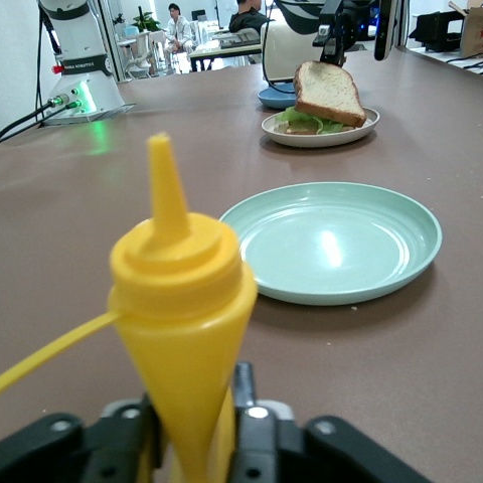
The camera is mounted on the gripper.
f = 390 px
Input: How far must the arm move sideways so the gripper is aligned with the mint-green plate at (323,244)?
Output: 97 mm to the right
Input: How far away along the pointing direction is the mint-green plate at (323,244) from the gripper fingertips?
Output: 205 mm
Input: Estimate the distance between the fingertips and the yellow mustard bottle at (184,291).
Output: 92 mm
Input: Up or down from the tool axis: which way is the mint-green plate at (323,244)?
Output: up
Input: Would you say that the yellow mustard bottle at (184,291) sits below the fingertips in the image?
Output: no
